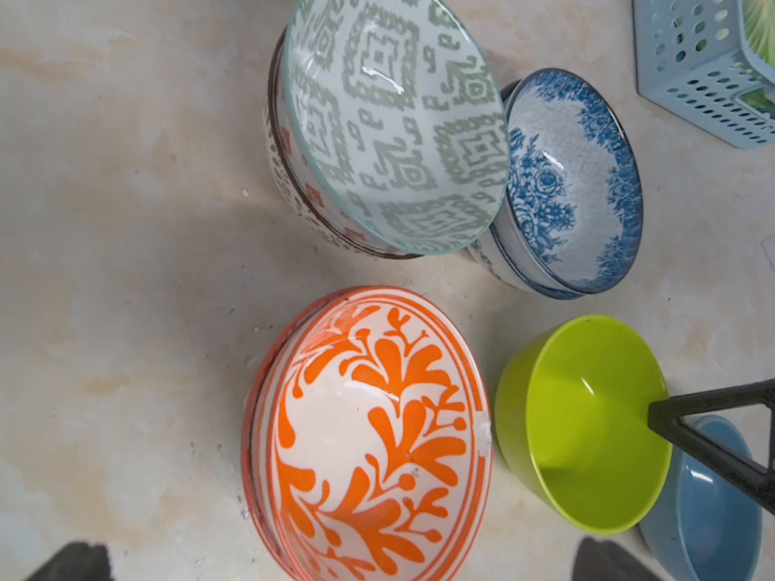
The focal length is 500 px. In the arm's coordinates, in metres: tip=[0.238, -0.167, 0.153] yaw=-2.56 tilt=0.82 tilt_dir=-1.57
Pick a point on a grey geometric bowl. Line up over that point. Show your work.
Grey geometric bowl: pixel (391, 104)
Going straight down, the gripper lands at: (157, 448)
Error right in the picture ≈ 0.099 m
Error up in the picture ≈ 0.155 m
Picture right, in the arm's axes = (cos(yaw), sin(yaw)) = (cos(-2.56), sin(-2.56)) = (-0.836, -0.549)
Picture up, in the arm's axes = (-sin(yaw), cos(yaw)) = (0.549, -0.836)
Move = error right × picture right + error up × picture up = 0.099 × (-0.836, -0.549) + 0.155 × (0.549, -0.836) = (0.002, -0.184) m
Goal = tip + move = (0.238, -0.167) + (0.002, -0.184) = (0.240, -0.351) m
Length of the move = √(0.002² + (-0.184)²) = 0.184 m
Lined up before moving (within 0.02 m)? 0.184 ≥ 0.02, so no
